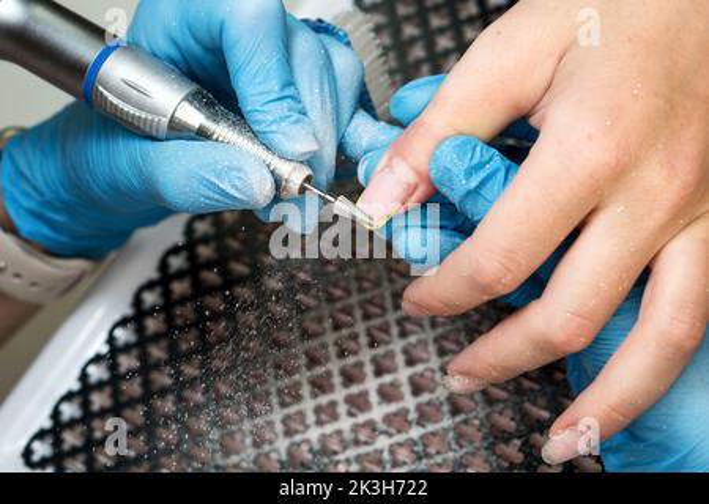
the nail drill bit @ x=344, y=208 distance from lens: 32.2 centimeters
